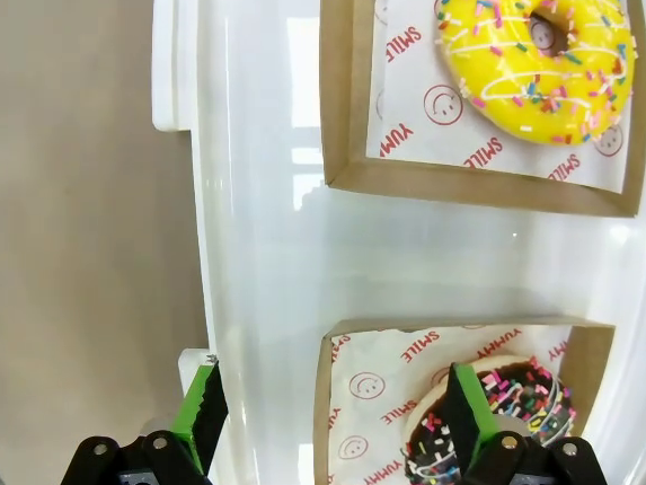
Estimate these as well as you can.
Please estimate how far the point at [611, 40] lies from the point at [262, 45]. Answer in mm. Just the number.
150

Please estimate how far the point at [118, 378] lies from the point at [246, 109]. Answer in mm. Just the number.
169

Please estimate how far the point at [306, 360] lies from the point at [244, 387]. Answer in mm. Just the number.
37

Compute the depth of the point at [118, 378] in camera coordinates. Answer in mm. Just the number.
213

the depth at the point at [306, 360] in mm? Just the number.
198

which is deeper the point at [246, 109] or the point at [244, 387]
point at [244, 387]

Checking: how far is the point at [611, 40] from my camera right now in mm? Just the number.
125

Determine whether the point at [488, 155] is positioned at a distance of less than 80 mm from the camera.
Nope

